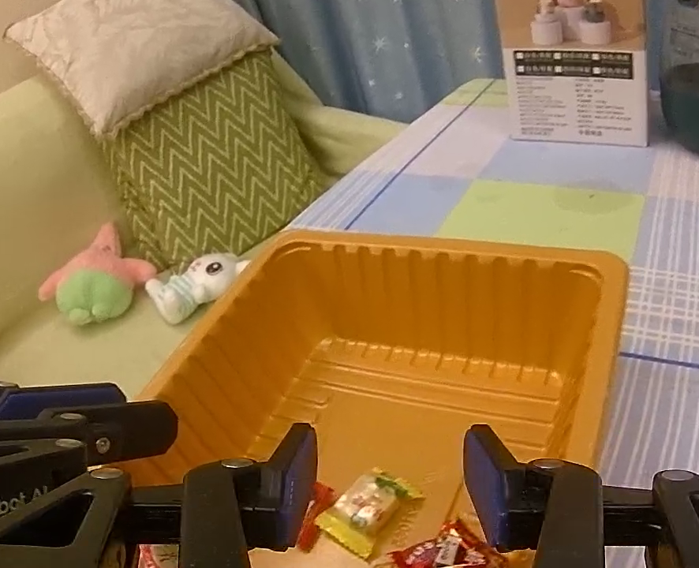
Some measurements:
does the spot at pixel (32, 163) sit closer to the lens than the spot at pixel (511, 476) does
no
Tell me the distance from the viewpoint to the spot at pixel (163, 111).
106.7 centimetres
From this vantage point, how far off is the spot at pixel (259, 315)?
34.5 centimetres
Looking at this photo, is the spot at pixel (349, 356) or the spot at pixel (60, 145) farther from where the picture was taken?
the spot at pixel (60, 145)
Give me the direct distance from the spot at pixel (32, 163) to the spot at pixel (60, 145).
6.8 centimetres
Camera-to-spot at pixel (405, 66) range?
118.9 centimetres
